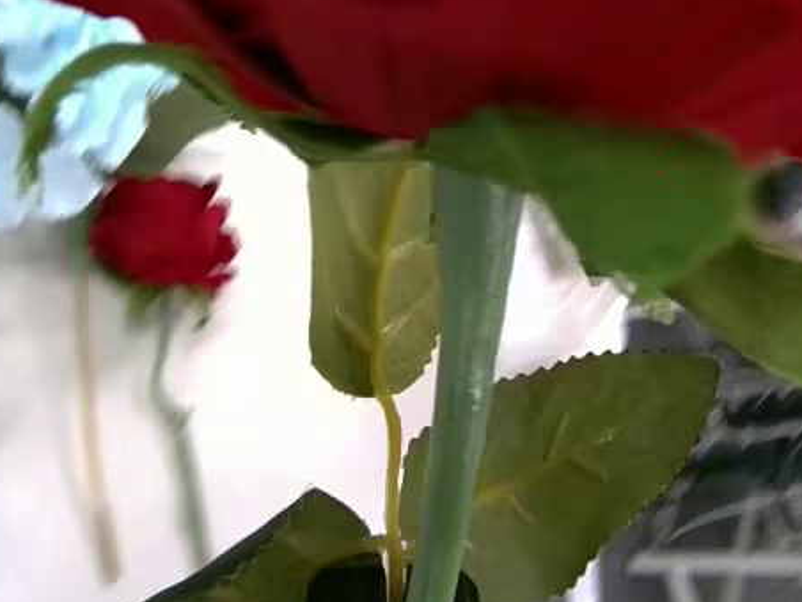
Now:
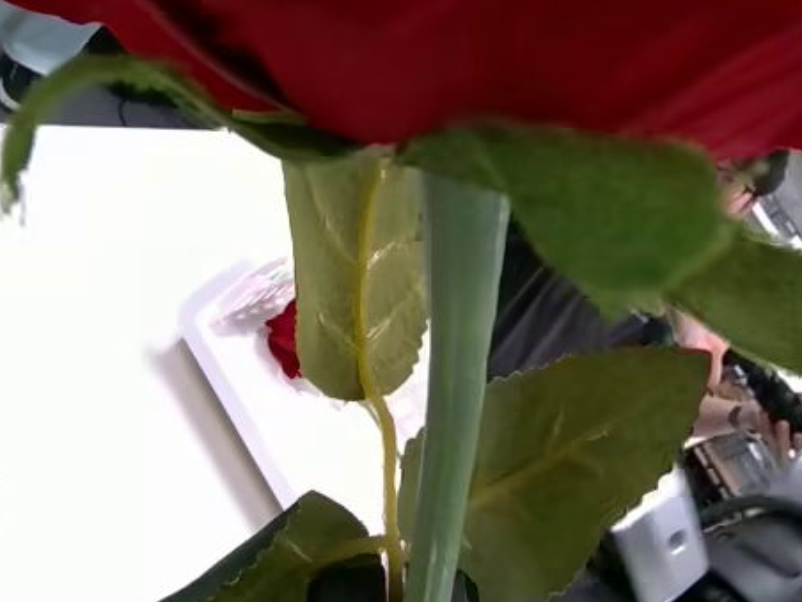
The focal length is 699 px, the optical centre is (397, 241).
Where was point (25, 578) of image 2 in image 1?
[249, 211]
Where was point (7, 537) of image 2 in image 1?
[236, 176]
